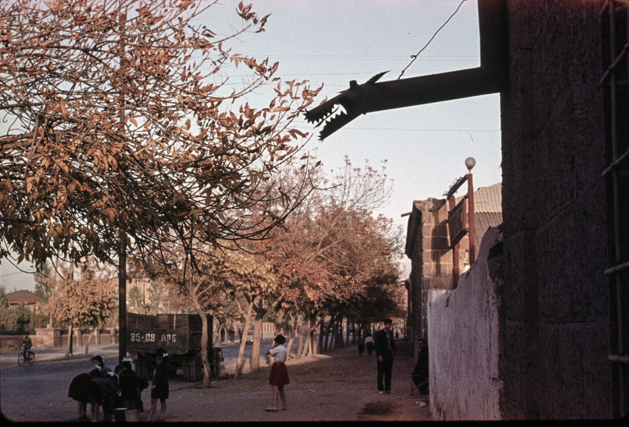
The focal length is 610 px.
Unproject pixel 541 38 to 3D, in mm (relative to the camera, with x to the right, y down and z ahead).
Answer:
(1282, -987, 3461)

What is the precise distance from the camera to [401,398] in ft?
49.1

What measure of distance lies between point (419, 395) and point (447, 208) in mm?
7348

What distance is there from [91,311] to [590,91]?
1530 inches

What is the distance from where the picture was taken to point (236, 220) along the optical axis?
19.4ft

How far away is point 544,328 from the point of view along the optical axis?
3251mm

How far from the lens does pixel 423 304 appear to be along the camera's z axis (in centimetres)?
2009

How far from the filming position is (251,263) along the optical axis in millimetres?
21652

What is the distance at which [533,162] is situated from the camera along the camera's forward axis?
142 inches

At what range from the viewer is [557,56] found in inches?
121

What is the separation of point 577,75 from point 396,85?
44.7 inches

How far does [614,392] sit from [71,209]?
18.6 feet

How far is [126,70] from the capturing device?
6.93 m

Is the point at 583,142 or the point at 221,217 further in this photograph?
the point at 221,217

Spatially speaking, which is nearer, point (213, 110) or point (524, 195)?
point (524, 195)

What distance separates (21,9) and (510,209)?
17.9ft

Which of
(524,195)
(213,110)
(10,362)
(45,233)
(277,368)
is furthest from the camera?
(10,362)

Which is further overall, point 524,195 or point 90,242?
point 90,242

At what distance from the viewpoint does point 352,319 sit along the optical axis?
56197mm

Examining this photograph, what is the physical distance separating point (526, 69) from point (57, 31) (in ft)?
17.4

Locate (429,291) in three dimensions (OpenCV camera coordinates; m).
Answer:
(2.36, 1.60, 12.59)

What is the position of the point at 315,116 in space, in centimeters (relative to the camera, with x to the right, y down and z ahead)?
(0, -55, 345)

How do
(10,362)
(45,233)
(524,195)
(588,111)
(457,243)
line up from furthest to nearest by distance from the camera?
(10,362) → (457,243) → (45,233) → (524,195) → (588,111)
